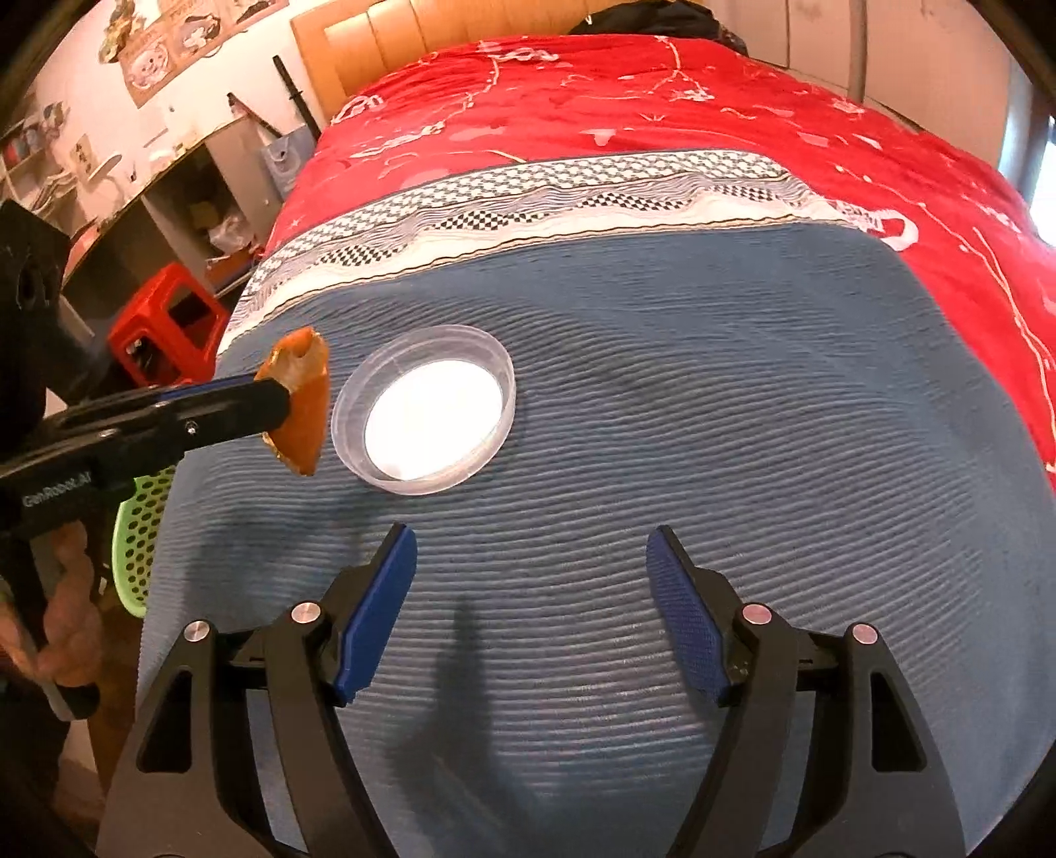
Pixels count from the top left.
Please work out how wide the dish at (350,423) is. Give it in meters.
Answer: About 0.095 m, judging by the image.
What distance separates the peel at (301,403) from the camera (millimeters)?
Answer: Maybe 134 mm.
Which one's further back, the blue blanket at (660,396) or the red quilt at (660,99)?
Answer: The red quilt lies farther out.
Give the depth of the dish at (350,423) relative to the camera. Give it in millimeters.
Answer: The camera is 199 mm from the dish at (350,423).
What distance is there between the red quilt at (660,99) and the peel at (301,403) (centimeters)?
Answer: It comes to 73.8 cm.
